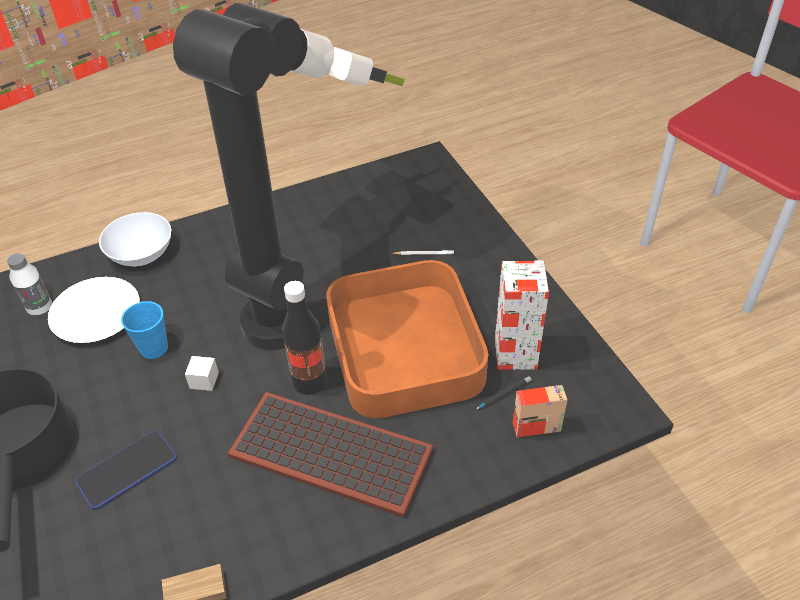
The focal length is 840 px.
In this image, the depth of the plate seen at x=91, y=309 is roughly 1.56 m.
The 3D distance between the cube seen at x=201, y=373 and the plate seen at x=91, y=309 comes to 0.31 m.
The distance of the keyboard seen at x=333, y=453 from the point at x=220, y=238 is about 0.58 m.
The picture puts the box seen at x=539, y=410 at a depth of 1.30 m.
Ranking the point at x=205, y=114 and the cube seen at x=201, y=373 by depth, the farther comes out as the point at x=205, y=114.
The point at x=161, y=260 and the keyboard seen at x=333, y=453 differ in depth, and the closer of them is the keyboard seen at x=333, y=453.
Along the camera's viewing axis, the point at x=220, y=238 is 1.69 m out.
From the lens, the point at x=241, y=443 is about 1.33 m away.
